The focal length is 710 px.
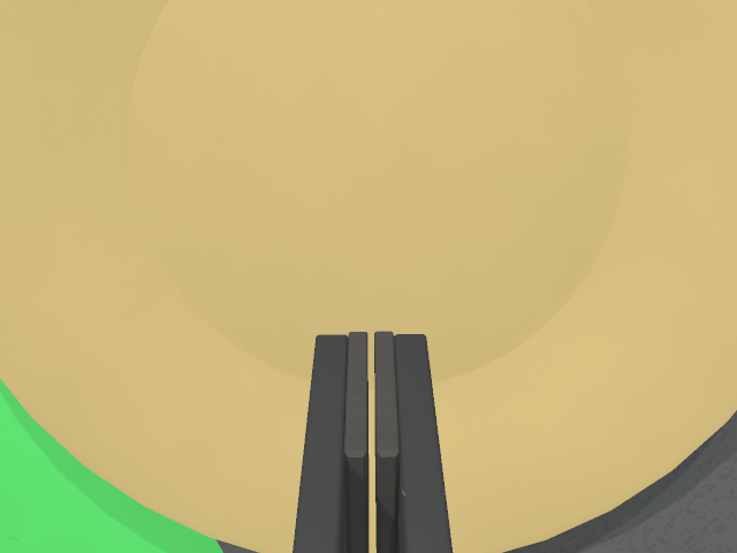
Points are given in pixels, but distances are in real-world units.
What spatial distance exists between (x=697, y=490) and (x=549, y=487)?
0.204ft

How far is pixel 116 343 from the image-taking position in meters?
0.228

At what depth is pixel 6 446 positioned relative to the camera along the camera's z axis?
0.844ft

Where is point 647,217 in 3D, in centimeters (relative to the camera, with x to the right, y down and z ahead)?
(8.5, -1.8, 21.7)

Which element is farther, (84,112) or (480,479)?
(480,479)

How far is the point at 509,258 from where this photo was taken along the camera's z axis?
225mm

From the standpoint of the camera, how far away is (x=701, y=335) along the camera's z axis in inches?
8.55

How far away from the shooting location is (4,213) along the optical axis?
0.692 ft

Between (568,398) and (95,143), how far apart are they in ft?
0.550

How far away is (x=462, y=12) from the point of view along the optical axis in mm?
203

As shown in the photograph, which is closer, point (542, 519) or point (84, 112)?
point (84, 112)

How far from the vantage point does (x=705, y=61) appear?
199 millimetres

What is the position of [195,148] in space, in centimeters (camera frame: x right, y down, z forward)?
(-5.3, -3.9, 21.7)

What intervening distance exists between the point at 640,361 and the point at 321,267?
0.105 metres

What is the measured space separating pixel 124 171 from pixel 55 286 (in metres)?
0.041

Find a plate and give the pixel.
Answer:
[371,216]

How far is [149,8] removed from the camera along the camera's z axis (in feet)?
0.669
